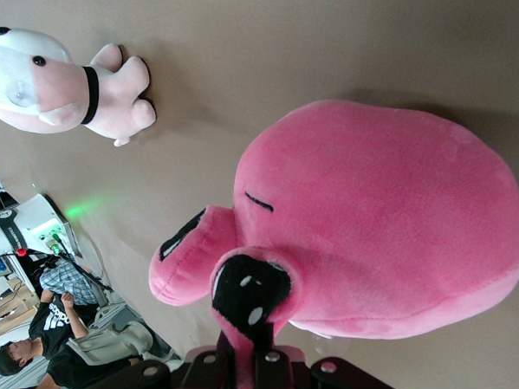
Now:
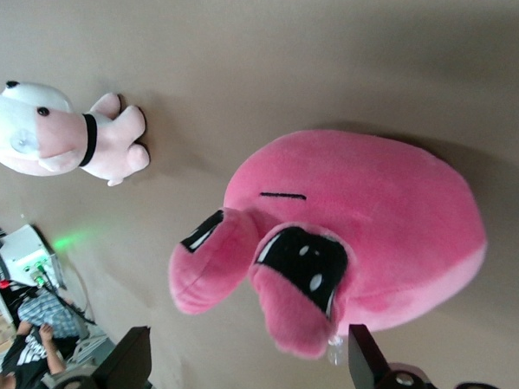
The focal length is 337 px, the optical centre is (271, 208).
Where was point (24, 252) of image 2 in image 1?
[38, 221]
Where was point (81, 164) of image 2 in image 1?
[84, 121]
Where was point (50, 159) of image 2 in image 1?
[50, 113]
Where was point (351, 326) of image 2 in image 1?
on the gripper
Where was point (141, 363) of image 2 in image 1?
on the gripper
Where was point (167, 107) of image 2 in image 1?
[172, 55]
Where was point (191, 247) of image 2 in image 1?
moved
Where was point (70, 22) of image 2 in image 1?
out of view
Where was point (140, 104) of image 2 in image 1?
[143, 54]
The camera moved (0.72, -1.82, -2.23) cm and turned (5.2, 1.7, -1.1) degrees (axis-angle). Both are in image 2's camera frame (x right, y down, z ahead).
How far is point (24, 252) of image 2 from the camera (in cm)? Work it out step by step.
In image 1: (38, 221)
Lens distortion: small
With the camera's turn undone = (38, 221) rotated by (-5.2, -1.7, 1.1) degrees = (21, 248)
Disparity in y = 248 - 252 = -4 px, too small to triangulate
Depth by eye ≈ 100.7 cm
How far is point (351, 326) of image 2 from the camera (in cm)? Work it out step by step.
In image 1: it moves with the camera, so can't triangulate
Depth by eye ≈ 14.5 cm
